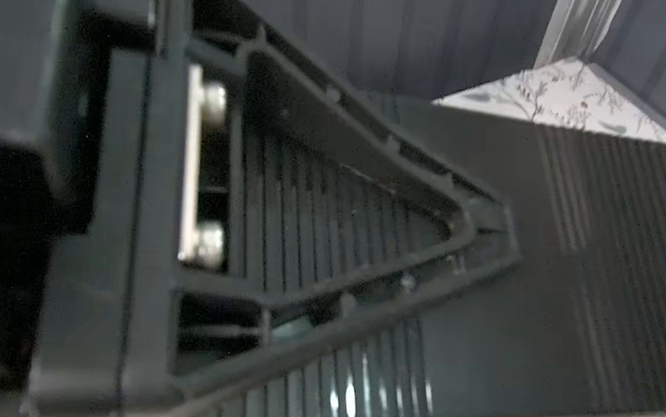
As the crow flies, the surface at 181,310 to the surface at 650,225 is 12 cm.
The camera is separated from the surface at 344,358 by 9 cm.
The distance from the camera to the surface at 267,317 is 7 cm.
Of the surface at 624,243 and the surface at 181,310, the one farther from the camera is the surface at 624,243.
